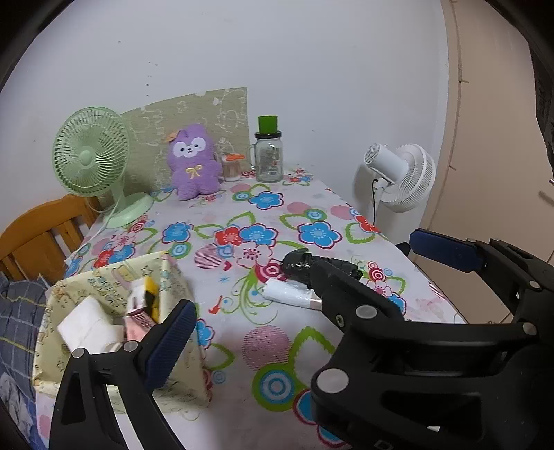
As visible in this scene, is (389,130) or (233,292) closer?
(233,292)

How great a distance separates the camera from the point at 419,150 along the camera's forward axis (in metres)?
0.606

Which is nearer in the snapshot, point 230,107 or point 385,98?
point 230,107

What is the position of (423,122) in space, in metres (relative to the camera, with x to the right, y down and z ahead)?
(0.733, -0.608, 0.767)

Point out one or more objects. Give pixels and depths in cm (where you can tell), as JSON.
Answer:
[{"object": "slatted orange wooden headboard", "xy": [38, 228]}, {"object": "pale green plastic desk fan", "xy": [88, 152]}, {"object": "white plastic floor fan", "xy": [405, 177], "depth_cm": 65.4}, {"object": "pale yellow fabric storage box", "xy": [187, 377], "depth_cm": 14.0}, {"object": "fluffy purple plush toy", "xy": [194, 166], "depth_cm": 50.0}, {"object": "soft white wrapped block", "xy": [90, 325]}]

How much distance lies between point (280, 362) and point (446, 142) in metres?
1.283

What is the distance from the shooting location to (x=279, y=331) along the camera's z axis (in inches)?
9.54

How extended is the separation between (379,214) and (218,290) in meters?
1.002

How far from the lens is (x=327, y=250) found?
0.354m

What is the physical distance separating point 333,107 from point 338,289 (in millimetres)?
768

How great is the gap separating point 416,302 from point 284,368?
0.211 meters

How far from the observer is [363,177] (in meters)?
0.861

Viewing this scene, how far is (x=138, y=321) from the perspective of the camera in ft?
0.529

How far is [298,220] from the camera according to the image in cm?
42.9

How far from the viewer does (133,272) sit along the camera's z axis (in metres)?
0.207

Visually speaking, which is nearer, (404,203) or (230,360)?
(230,360)

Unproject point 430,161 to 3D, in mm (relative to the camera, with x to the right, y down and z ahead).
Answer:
(544, -290, 582)

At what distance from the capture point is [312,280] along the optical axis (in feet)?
0.344
